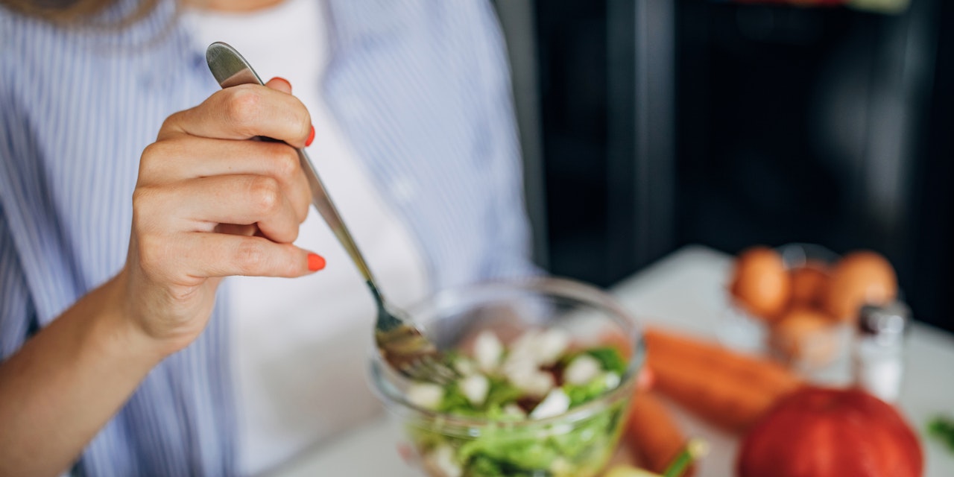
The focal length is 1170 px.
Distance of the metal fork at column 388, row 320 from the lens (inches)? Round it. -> roughly 25 in
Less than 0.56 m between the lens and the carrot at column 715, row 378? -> nope
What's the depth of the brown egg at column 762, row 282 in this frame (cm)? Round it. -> roughly 84 cm
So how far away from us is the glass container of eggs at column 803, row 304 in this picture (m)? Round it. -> roughly 0.85 m
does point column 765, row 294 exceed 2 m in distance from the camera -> nope
